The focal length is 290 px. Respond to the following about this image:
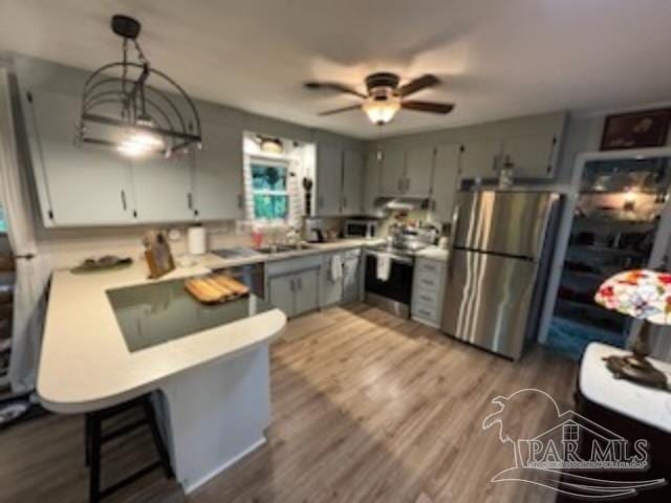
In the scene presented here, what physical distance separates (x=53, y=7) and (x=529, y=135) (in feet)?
11.7

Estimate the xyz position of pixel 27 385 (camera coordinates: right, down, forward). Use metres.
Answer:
(-2.27, 0.99, 2.13)

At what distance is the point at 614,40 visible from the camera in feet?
4.80

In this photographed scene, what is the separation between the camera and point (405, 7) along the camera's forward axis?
1273 mm

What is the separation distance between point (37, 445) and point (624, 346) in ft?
17.2

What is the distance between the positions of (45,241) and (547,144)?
14.5 feet

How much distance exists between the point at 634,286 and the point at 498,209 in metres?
1.62

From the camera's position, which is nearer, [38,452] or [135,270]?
[38,452]

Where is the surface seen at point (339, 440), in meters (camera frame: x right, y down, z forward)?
(0.02, 1.22, 1.85)

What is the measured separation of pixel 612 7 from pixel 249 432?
2.73 meters

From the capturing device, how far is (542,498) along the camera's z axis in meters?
1.56

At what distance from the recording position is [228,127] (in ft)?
9.42

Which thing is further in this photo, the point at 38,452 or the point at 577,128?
the point at 577,128

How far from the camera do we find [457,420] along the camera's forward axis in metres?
2.06

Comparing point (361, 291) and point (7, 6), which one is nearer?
point (7, 6)

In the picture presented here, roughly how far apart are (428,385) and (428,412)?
32 centimetres

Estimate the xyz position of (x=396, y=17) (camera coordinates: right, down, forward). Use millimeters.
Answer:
(285, -1091, 1343)

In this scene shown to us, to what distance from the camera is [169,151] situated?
5.04 feet

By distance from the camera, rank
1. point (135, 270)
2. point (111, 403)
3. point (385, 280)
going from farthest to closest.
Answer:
point (385, 280) > point (135, 270) > point (111, 403)

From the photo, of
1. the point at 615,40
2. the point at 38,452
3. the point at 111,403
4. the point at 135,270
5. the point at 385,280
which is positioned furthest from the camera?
the point at 385,280

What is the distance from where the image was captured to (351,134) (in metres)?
4.03

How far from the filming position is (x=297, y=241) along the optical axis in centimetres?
372

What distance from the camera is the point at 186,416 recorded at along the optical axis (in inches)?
54.8
